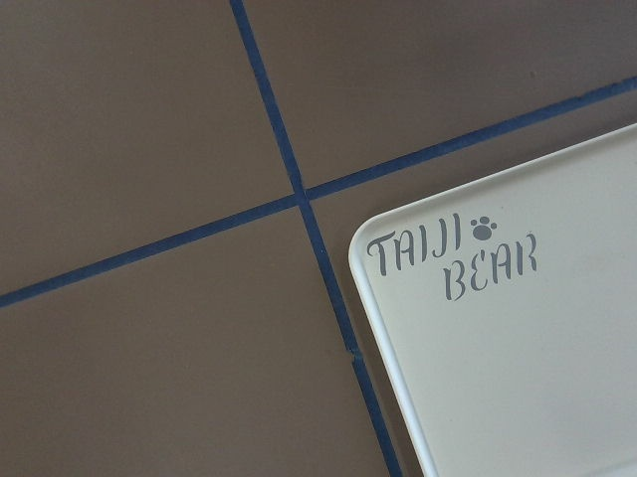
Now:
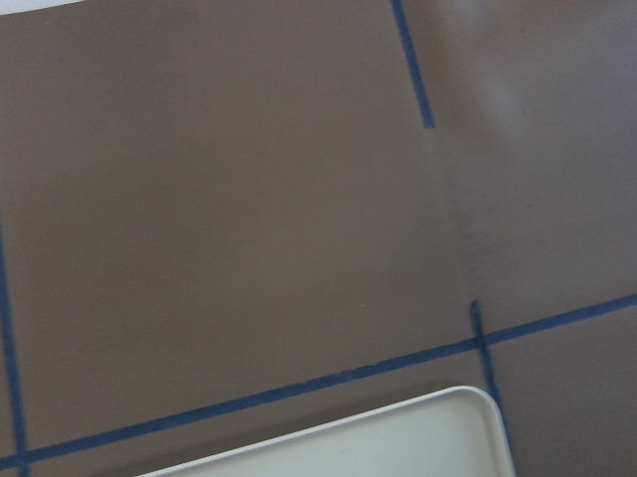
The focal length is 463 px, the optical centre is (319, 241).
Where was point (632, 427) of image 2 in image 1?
out of view
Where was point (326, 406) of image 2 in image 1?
[614, 117]
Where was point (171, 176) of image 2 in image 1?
out of view
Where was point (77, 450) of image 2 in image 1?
[353, 184]
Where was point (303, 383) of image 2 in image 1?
[585, 94]
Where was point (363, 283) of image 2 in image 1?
out of view
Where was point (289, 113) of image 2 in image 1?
out of view
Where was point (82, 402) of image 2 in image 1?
[351, 137]
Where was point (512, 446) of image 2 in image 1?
out of view
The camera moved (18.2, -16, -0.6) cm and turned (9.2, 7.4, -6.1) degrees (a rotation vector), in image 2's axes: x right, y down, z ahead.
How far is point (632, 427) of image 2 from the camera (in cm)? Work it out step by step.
Same point in image 1: out of view, so can't triangulate
Estimated depth ≈ 42.5 cm
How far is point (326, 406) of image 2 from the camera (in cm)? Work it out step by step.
Same point in image 1: (614, 117)
Lens distortion: small
Corrected for the turn = (614, 117) rotated by (-9.2, -7.4, 6.1) degrees = (537, 226)
Shift in x = 537 − 326 = 211 px
Pixels from centre = 537 − 319 = 218 px
Depth = (focal length × move right − pixels from centre × move ahead) / shift = (463 × 18.2 − 218 × (-0.6)) / 211 = (8426.6 − (-130.8)) / 211 = 8557.4 / 211 = 40.6 cm
